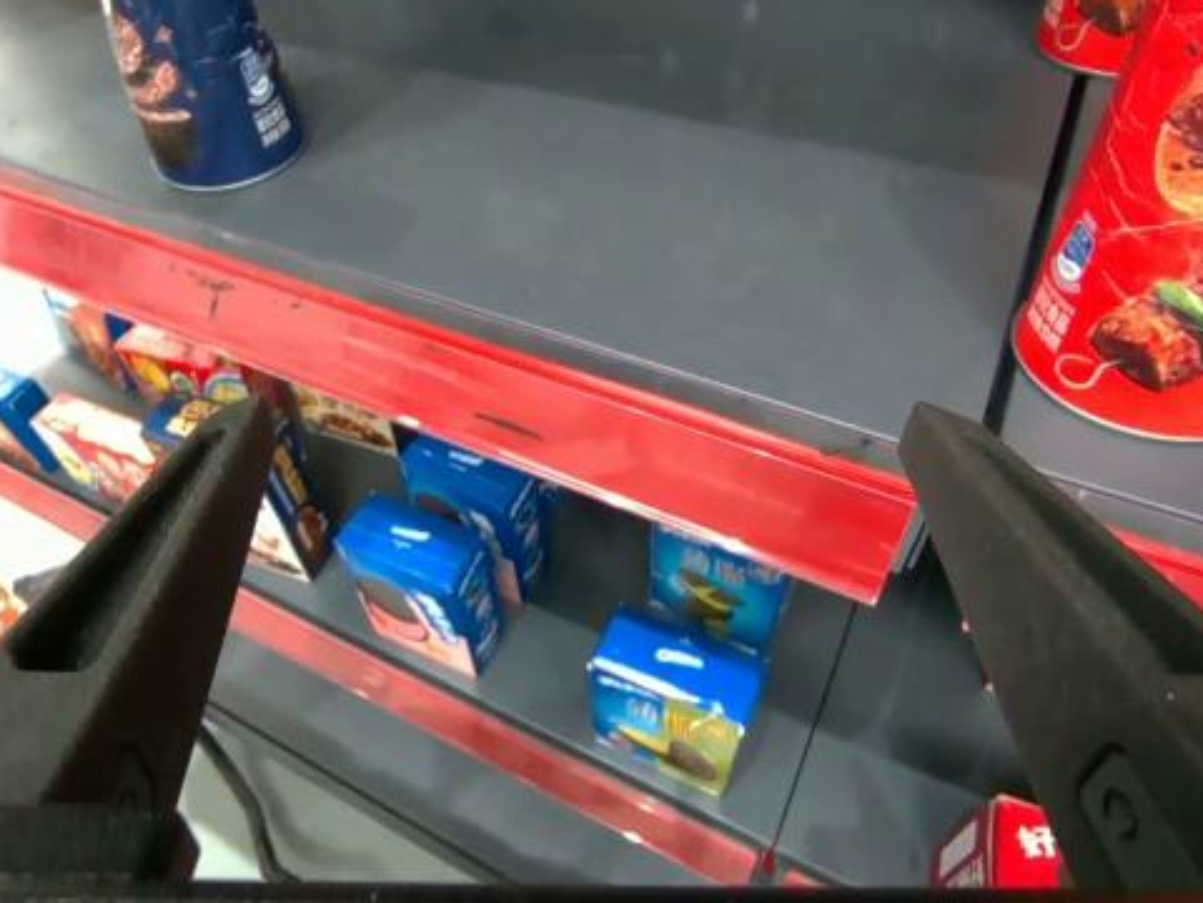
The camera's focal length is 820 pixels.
Would shifting the blue can at [196, 53] to the left, in the camera's view, reduce its clearance from the red can at [1176, 327]?
(A) yes
(B) no
B

Using screen coordinates where y increases downward, is the dy needed to move a cursor from the blue can at [196, 53] to the red can at [1176, 327] positive or negative?
(A) negative
(B) positive
B

To make the red can at [1176, 327]'s bounding box enclose the blue can at [196, 53] as well, do you extend it on the left or right side?
(A) right
(B) left
B

To find the cracker box at [414, 555] in a copy of this photo rotated 180 degrees, should you look on the left or right?
(A) left
(B) right
B

